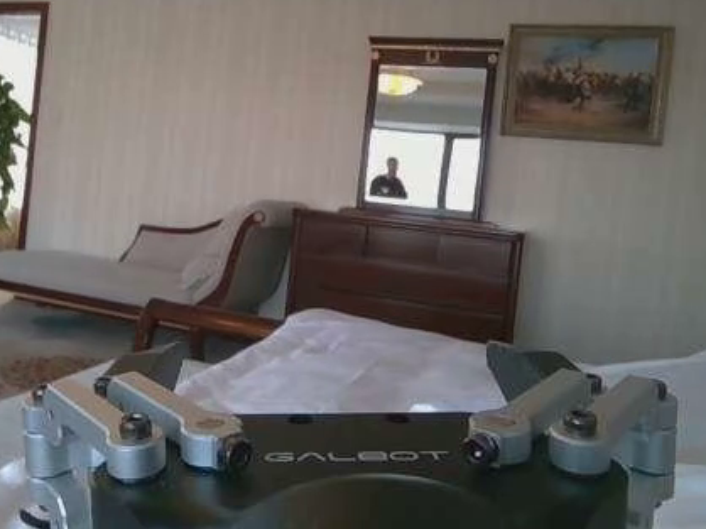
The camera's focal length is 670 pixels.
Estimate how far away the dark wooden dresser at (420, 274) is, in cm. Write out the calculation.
True size ≈ 112.5 cm
Endpoints: (291, 260), (517, 286)
Size in the image = sqrt((517 - 291)^2 + (286 - 260)^2) = 227 px
Distance from the camera = focal length * true size / size in the image = 670 * 112.5 / 227 = 332.0 cm
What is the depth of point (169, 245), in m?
4.079
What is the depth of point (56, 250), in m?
4.300
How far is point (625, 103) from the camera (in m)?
3.400
